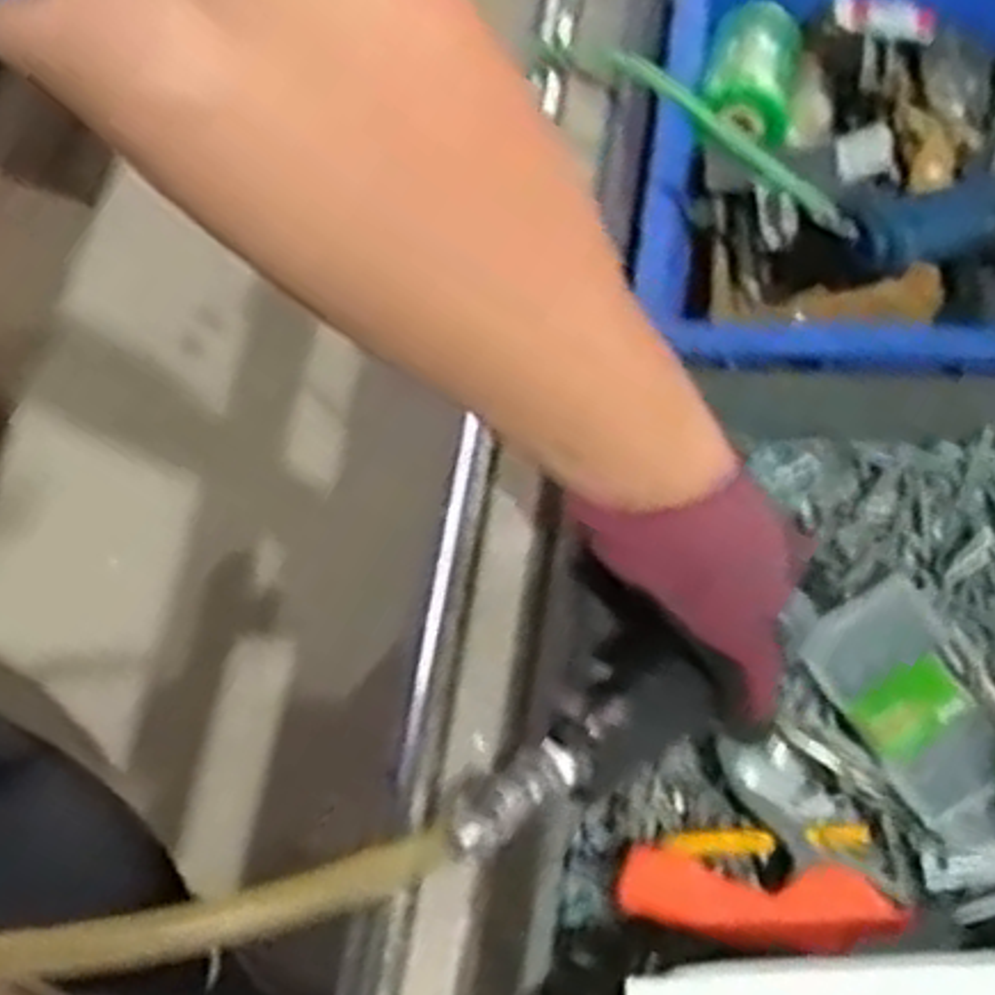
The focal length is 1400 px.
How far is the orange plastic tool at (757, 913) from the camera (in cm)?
65.7
